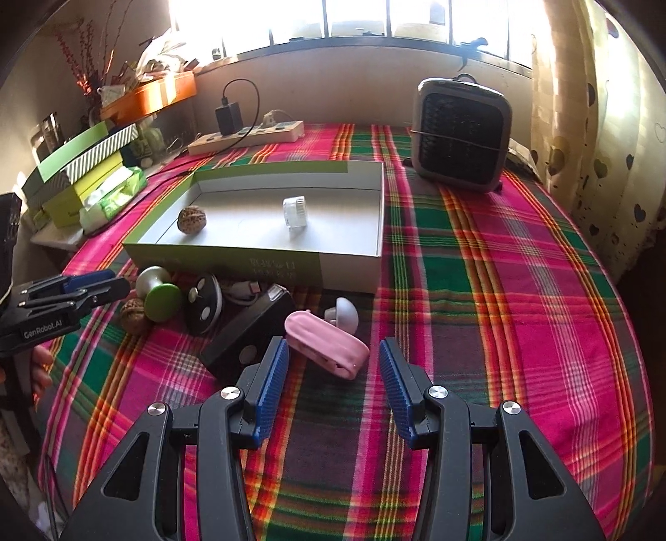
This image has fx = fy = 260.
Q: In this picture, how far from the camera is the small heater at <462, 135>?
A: 223 millimetres.
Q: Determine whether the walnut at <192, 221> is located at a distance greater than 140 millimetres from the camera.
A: Yes.
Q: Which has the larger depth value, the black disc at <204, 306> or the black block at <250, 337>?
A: It's the black disc.
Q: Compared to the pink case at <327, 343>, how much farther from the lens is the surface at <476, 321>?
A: By about 24 millimetres.
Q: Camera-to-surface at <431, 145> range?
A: I'd say 249 millimetres.
